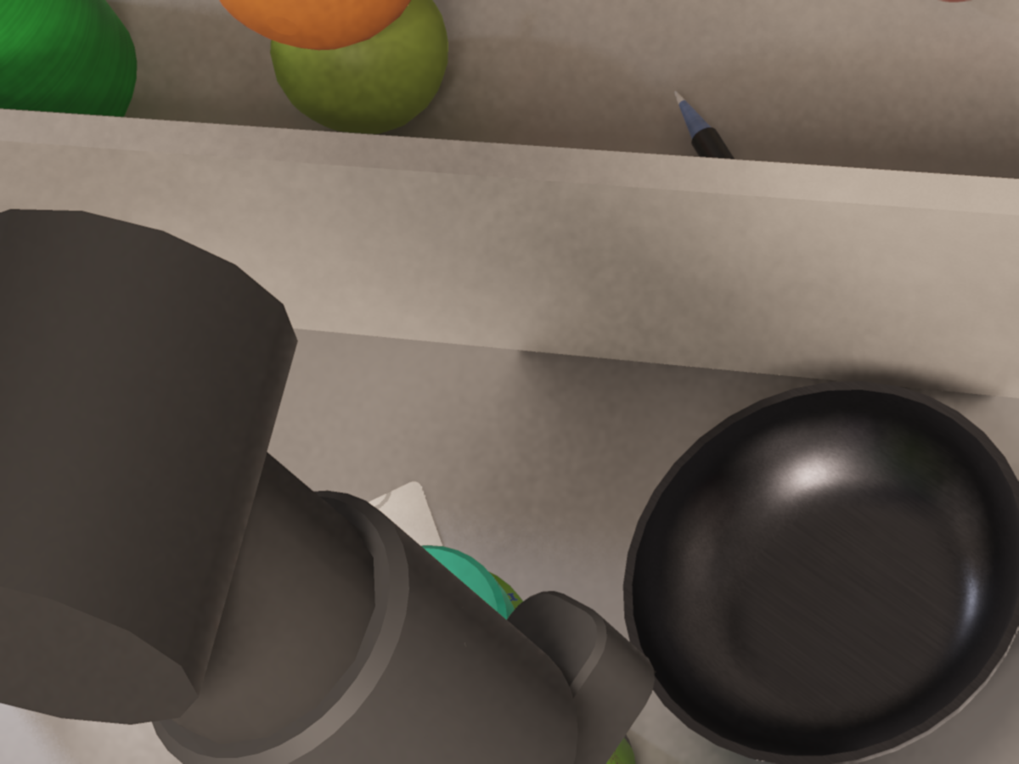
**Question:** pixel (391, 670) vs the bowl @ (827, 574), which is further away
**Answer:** bowl @ (827, 574)

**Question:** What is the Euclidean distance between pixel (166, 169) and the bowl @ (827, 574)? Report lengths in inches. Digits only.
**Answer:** 9.9

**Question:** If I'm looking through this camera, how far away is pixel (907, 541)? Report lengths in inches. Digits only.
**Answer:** 42.2

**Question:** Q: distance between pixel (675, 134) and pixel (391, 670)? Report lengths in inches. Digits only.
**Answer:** 19.2

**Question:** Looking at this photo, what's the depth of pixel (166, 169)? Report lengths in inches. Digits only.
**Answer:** 43.5

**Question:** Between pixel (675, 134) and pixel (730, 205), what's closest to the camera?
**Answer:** pixel (730, 205)

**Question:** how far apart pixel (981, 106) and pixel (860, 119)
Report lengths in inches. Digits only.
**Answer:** 1.6

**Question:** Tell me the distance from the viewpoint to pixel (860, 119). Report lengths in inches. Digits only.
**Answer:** 45.4

